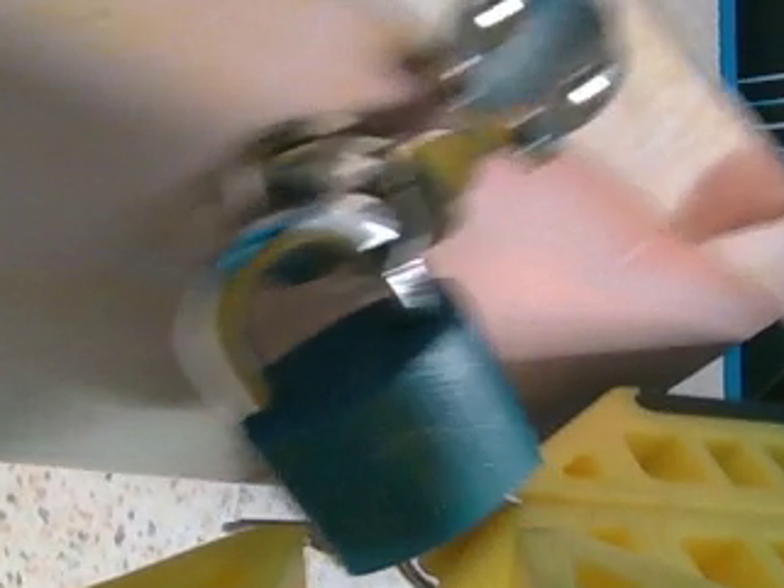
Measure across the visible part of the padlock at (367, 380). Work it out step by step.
Physical span ≈ 2.2 cm
Endpoints: (262, 457), (463, 310)
Span in the image = √((463 - 262)² + (457 - 310)²) = 249 px
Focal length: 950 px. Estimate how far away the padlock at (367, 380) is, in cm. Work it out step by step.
Depth = focal length · physical span / span in the image = 950 · 2.2 / 249 = 8.4 cm
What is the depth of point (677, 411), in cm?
13.7
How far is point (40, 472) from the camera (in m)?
0.220
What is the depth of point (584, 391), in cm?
14.0
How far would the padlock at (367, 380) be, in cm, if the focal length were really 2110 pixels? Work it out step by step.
Depth = focal length · physical span / span in the image = 2110 · 2.2 / 249 = 18.6 cm
